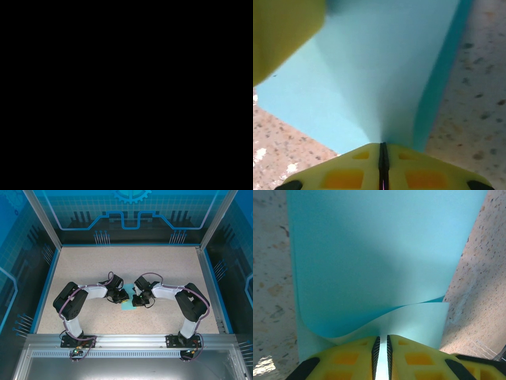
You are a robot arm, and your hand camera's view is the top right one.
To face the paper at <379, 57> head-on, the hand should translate 2 millimeters to the left and 36 millimeters up.
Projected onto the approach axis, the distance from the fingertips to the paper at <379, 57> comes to 12 millimeters.
